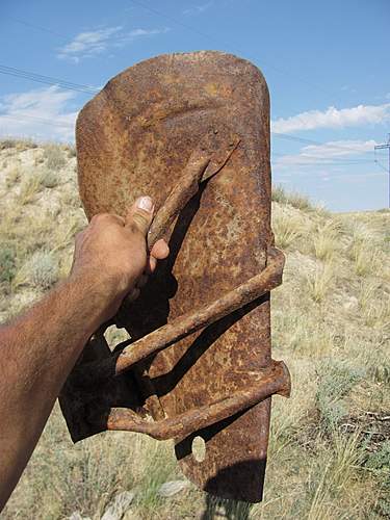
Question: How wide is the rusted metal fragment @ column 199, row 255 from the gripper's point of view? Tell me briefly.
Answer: I'd put it at 176 millimetres.

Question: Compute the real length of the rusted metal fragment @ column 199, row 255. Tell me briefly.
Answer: About 420 millimetres.

